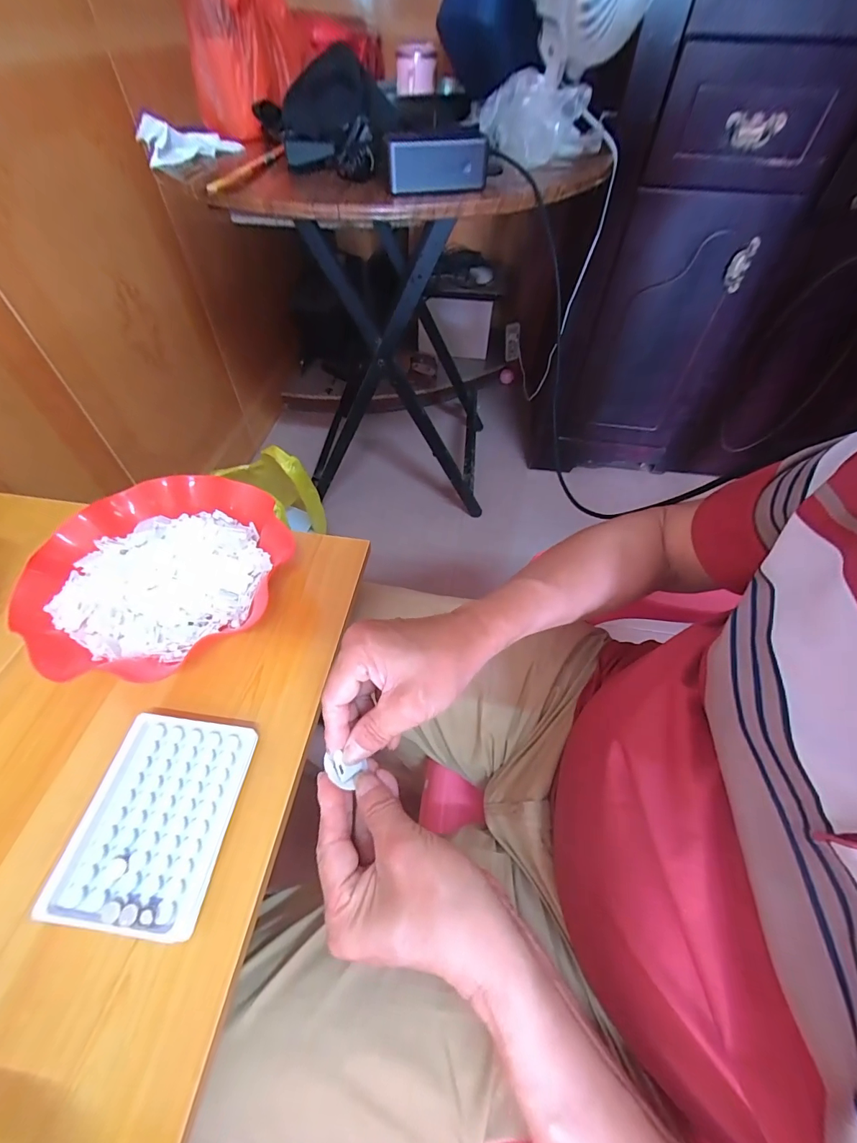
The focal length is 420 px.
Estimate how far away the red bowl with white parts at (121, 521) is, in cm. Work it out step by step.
Edges: (27, 652), (273, 503)
Real size ≈ 28.4 cm
Size in pixels = sqrt((273 - 27)^2 + (652 - 503)^2) = 288 px
Depth = focal length * real size / size in pixels = 420 * 28.4 / 288 = 41.4 cm
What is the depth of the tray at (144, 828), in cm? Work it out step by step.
Edges: (181, 718), (108, 933)
Real size ≈ 16.8 cm
Size in pixels = sqrt((181 - 108)^2 + (933 - 718)^2) = 227 px
Depth = focal length * real size / size in pixels = 420 * 16.8 / 227 = 31.1 cm
